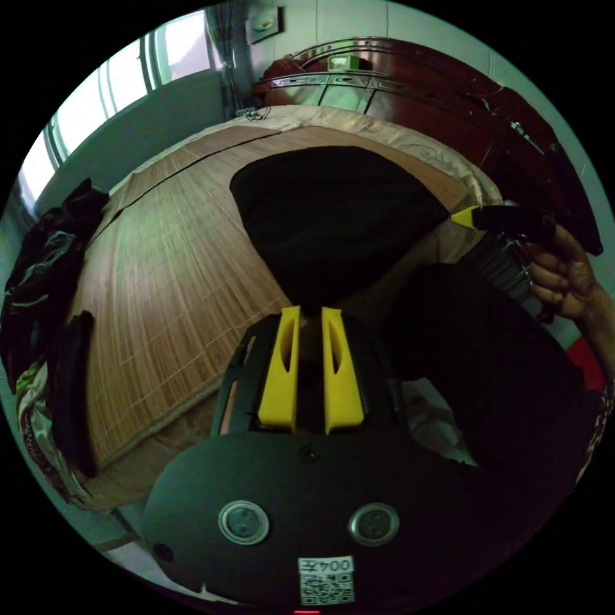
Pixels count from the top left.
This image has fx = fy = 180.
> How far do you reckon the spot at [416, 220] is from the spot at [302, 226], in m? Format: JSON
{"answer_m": 0.185}
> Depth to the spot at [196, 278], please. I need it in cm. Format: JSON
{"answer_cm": 23.8}
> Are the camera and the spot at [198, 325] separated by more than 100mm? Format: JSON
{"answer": true}
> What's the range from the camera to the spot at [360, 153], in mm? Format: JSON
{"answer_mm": 323}
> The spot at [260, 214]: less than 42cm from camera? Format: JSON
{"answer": true}
